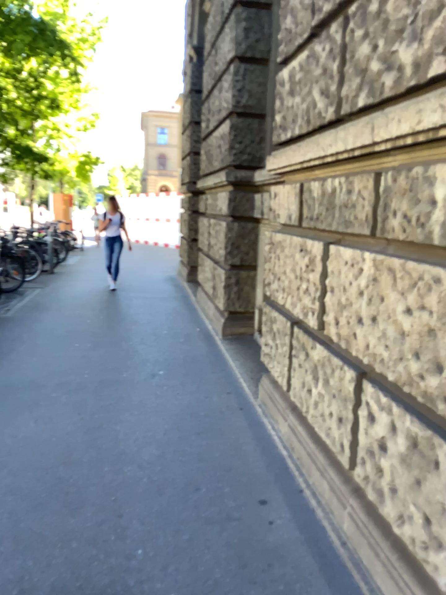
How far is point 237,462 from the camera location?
2.82m

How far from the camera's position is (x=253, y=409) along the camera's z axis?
3.55 metres

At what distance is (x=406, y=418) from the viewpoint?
166 cm

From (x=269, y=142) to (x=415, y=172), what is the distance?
338 cm

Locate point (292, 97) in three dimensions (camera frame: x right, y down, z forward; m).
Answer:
(0.41, -1.18, 2.92)

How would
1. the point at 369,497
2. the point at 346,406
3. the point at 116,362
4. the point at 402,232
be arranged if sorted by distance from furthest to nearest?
the point at 116,362 → the point at 346,406 → the point at 369,497 → the point at 402,232

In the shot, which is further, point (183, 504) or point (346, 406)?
point (183, 504)

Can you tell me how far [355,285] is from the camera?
204cm

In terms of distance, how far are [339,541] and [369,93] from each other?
6.12ft

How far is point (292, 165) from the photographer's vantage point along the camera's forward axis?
279 cm

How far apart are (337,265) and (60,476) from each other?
184 cm

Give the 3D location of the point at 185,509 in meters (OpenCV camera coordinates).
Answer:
(-0.19, 1.04, 2.39)

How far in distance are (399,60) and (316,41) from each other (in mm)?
963

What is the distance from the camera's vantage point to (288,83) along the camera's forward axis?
298 cm

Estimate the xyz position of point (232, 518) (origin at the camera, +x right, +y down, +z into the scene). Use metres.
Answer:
(0.04, 1.05, 2.33)

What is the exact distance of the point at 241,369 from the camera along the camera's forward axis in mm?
4324

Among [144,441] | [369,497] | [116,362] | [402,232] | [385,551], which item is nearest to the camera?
[402,232]

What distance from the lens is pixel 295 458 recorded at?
8.94 ft

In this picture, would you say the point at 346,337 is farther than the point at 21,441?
No

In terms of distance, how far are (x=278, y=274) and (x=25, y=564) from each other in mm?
2020

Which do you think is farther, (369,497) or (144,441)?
(144,441)

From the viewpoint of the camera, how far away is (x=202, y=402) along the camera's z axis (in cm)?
368

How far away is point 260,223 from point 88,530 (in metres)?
3.22
